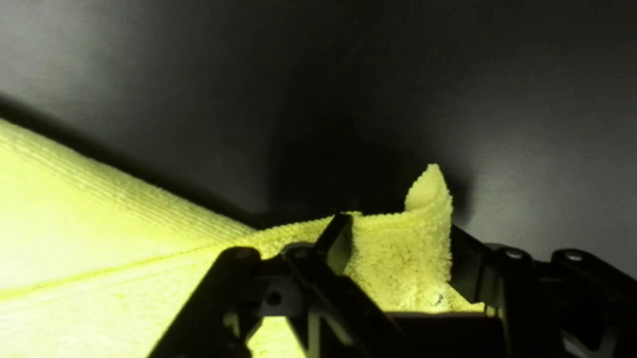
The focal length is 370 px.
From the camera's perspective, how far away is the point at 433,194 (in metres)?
0.152

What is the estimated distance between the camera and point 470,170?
6.31 inches

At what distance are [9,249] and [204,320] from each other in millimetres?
123

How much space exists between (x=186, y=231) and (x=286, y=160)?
52mm

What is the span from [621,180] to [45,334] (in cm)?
27.0

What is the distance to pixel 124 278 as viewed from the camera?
158mm

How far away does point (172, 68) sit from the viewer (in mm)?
144

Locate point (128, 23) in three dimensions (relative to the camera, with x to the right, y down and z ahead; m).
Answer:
(-0.073, -0.060, 0.139)

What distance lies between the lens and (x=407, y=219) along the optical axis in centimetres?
15.1

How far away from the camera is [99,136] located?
0.498 feet

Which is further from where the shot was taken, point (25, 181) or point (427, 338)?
point (25, 181)

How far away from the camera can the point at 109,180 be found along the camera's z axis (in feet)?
0.496

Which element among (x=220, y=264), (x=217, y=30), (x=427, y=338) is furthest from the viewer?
(x=217, y=30)

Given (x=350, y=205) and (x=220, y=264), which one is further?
(x=350, y=205)

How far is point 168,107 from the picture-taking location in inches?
5.86

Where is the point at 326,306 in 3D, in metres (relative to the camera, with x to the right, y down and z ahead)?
(0.001, 0.031, 0.090)

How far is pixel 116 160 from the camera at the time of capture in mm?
155

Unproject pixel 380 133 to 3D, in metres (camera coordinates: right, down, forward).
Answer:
(0.026, -0.020, 0.154)

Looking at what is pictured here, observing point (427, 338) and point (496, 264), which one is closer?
point (427, 338)

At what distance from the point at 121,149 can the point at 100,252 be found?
0.150 ft

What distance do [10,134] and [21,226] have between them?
1.53 inches

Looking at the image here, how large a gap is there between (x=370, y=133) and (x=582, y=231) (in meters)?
0.111

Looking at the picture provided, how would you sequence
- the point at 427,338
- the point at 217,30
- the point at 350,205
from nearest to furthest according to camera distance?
1. the point at 427,338
2. the point at 217,30
3. the point at 350,205
